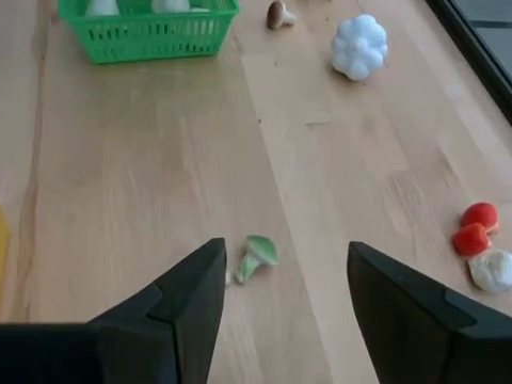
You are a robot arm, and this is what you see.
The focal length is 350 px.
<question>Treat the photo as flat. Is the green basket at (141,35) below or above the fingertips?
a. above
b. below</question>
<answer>a</answer>
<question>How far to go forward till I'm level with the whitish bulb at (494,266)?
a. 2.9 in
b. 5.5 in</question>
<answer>b</answer>
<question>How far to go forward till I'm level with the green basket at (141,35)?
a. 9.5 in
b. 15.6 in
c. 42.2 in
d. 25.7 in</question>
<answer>a</answer>
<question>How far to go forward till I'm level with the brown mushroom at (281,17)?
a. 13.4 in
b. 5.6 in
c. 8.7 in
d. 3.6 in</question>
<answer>a</answer>
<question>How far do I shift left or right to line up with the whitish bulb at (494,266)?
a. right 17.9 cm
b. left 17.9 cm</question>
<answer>a</answer>
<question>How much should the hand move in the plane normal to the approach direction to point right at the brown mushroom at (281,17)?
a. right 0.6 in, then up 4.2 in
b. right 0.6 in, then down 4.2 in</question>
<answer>a</answer>
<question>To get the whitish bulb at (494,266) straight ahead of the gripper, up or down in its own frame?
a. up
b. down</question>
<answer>b</answer>
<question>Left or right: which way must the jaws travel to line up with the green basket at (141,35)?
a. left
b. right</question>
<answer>a</answer>
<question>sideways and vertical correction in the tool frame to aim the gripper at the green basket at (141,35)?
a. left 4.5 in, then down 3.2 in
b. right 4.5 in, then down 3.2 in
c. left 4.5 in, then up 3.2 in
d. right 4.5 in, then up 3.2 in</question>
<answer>c</answer>
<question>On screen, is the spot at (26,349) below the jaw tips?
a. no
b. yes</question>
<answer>b</answer>
